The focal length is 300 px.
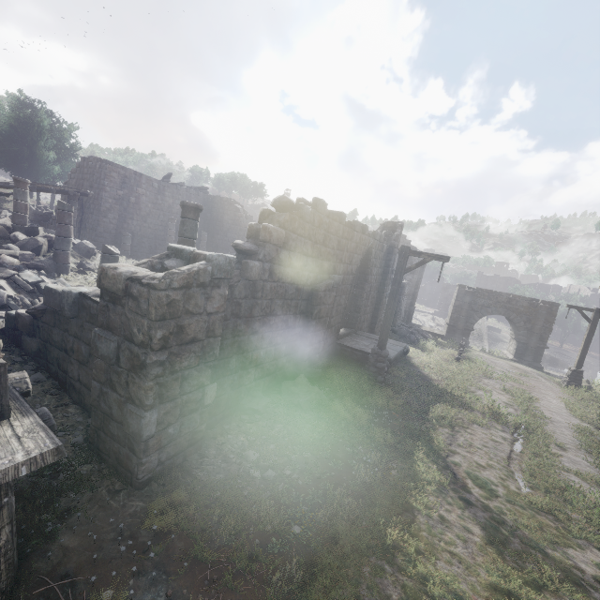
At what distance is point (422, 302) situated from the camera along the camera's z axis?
221ft

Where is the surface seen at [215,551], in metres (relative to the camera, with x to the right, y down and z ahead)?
(-1.08, 3.21, 3.83)

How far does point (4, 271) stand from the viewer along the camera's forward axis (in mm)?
9125

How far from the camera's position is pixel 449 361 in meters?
16.2

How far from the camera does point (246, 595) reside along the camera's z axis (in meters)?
3.42

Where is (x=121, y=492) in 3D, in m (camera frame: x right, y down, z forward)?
(-2.62, 2.82, 4.40)

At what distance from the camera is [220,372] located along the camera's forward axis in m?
6.10

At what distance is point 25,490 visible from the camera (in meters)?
3.96

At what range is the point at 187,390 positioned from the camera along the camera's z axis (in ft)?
16.0

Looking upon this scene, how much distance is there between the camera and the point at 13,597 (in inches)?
118

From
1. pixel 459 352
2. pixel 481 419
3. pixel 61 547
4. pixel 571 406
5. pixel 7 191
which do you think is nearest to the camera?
pixel 61 547

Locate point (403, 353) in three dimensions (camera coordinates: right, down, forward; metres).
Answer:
(5.00, 2.60, 14.47)

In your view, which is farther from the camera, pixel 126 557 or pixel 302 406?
pixel 302 406

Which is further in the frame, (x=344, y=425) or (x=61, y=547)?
(x=344, y=425)

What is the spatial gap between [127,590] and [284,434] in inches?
141

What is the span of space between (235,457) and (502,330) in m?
62.8

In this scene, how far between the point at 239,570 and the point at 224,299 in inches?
145

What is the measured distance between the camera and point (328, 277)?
9812mm

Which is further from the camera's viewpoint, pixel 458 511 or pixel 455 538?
pixel 458 511

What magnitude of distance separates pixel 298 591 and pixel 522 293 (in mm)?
67922

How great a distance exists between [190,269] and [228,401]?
3435mm

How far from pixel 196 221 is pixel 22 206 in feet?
34.0

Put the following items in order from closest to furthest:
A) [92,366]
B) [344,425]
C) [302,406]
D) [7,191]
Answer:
[92,366], [344,425], [302,406], [7,191]
